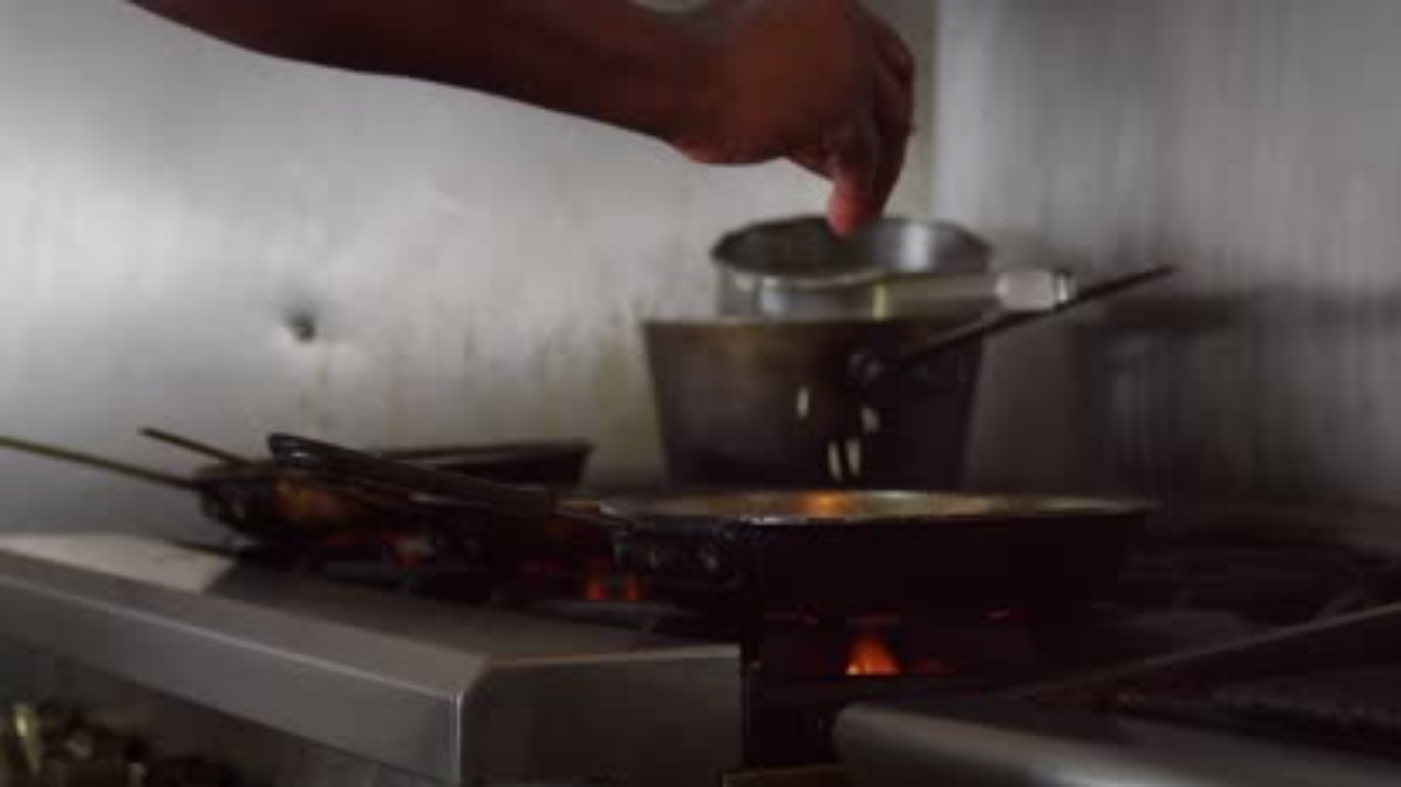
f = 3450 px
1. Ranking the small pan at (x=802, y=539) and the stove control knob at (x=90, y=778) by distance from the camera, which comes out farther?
the stove control knob
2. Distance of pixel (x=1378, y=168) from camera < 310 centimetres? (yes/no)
yes
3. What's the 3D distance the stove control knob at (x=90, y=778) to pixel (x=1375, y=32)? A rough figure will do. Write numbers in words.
eighty-three centimetres
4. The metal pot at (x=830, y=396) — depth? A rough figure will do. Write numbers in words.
two hundred two centimetres
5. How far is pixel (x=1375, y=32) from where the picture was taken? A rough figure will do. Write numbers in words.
one hundred ninety-seven centimetres
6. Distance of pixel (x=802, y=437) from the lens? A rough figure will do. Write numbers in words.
two hundred two centimetres
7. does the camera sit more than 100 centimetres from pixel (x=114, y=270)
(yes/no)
yes
